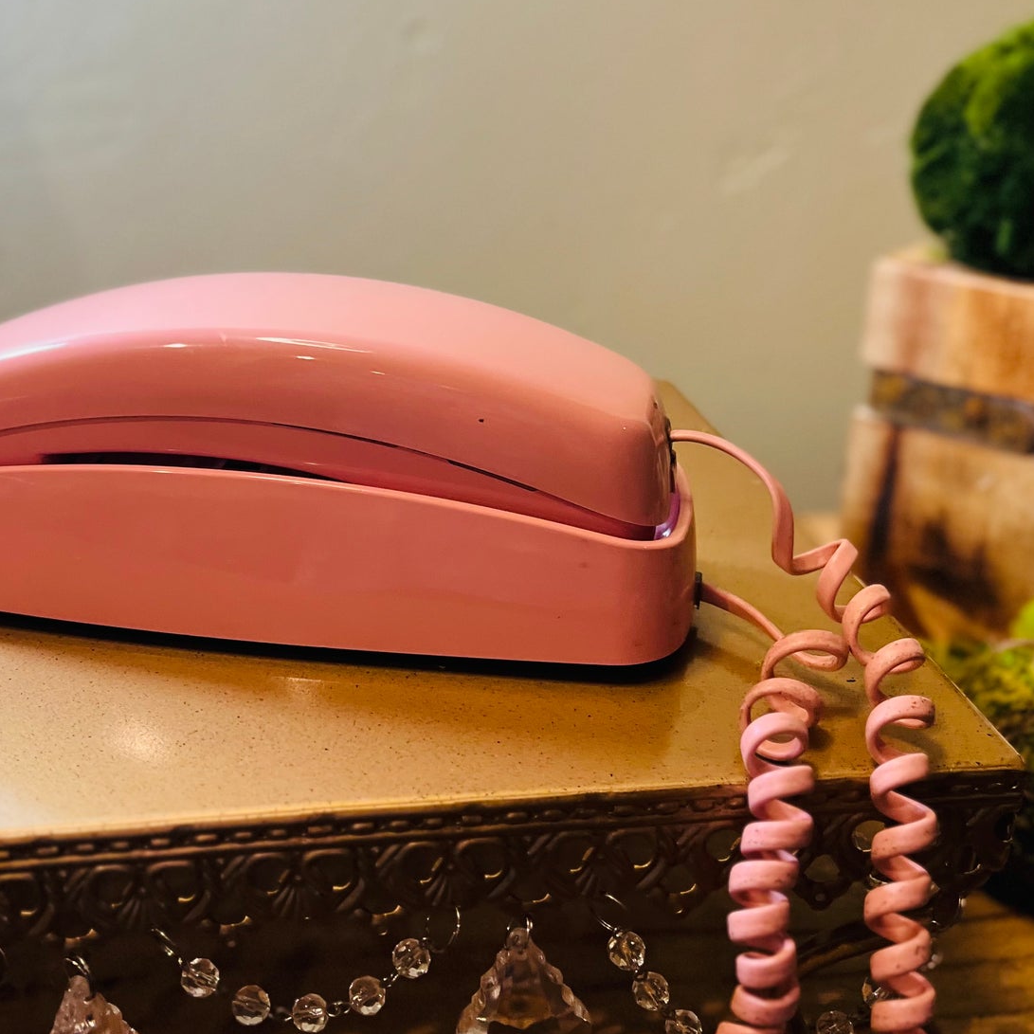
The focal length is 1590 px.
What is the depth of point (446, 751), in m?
0.35
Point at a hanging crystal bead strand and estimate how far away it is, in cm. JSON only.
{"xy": [308, 1001], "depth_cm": 36.8}
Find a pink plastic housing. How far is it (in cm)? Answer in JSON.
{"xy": [282, 477], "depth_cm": 36.2}
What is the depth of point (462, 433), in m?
0.35
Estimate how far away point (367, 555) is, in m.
0.36
